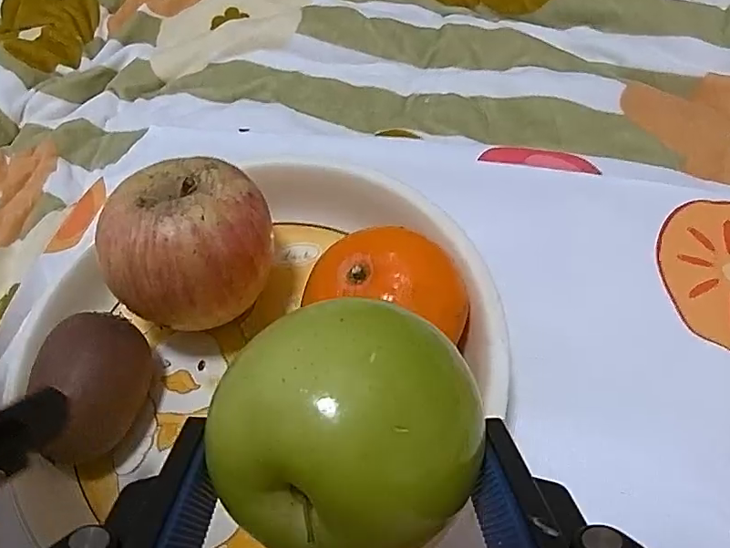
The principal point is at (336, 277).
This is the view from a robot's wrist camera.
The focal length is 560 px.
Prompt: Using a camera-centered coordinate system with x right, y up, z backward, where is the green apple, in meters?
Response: (0.001, -0.023, -0.088)

